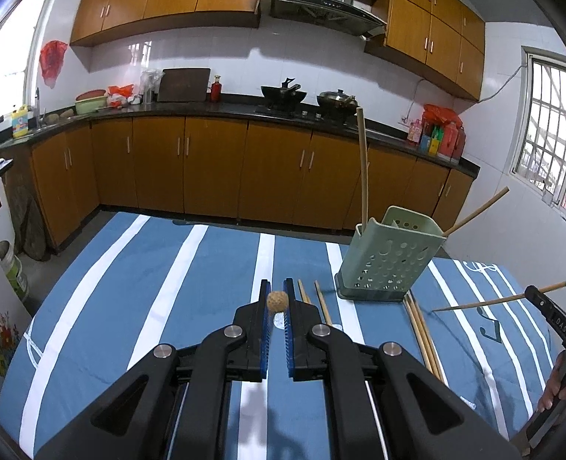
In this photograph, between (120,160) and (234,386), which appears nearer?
(234,386)

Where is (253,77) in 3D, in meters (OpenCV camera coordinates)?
(-0.226, -1.206, 1.516)

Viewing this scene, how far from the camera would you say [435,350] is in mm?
269

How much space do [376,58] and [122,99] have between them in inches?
85.93

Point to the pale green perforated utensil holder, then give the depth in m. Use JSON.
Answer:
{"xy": [387, 260], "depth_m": 0.302}

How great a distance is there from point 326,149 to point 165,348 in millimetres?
1418

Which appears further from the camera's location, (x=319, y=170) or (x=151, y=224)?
(x=319, y=170)

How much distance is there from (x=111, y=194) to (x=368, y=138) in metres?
1.858

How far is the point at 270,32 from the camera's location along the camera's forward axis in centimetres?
130.5

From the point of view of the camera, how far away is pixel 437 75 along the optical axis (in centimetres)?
124.8

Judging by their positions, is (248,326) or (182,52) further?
(182,52)

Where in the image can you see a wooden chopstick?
(277, 301)

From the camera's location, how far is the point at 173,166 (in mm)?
1306

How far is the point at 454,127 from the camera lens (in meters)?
1.432

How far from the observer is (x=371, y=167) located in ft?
4.664

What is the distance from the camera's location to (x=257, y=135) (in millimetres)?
1260

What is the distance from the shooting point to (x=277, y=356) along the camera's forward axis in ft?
0.805

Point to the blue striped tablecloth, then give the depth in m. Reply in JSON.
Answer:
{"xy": [130, 303], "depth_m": 0.252}

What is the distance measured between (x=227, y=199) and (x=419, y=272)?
1.328m

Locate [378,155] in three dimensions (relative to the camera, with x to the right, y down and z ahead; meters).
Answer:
(0.635, -0.490, 1.377)
